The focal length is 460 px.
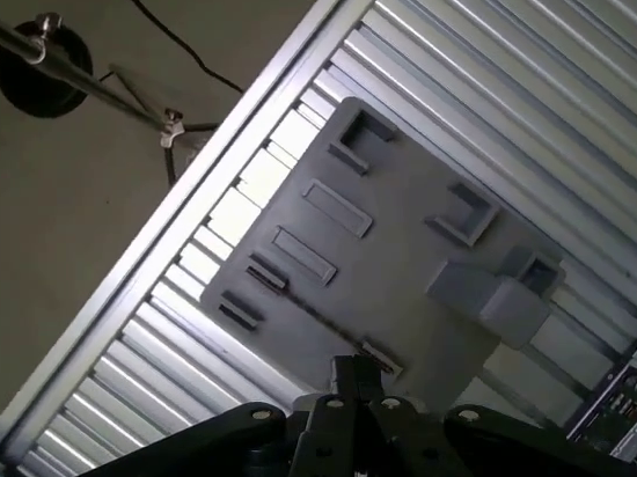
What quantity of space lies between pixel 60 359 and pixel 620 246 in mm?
466

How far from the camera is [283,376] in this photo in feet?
1.22

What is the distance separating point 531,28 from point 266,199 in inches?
9.86

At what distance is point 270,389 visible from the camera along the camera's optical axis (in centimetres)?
37.3

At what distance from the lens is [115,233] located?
1.13 metres

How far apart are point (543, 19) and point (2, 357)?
4.415 feet

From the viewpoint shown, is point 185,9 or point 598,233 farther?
point 185,9

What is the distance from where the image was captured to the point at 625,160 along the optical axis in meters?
0.37

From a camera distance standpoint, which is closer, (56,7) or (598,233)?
(598,233)

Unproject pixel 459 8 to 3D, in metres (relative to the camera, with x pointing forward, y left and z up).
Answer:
(0.365, -0.112, 0.183)

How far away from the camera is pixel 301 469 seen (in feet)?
0.28

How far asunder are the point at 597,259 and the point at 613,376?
96 millimetres

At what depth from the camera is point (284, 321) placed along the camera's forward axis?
36.2 centimetres

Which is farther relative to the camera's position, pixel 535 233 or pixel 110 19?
pixel 110 19

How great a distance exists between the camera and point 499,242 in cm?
36.3

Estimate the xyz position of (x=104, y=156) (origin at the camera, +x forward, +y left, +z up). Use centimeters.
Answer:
(112.4, 52.7, 20.1)

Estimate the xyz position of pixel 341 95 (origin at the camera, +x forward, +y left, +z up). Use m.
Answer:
(0.368, -0.018, 0.114)

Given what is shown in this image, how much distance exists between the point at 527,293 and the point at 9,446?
419 mm

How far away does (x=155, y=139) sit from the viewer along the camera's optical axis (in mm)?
1120

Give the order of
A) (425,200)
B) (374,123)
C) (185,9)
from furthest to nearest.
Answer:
(185,9) > (425,200) > (374,123)

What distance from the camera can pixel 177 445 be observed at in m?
0.10

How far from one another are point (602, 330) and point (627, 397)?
0.05 metres

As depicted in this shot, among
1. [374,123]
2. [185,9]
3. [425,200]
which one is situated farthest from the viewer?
[185,9]
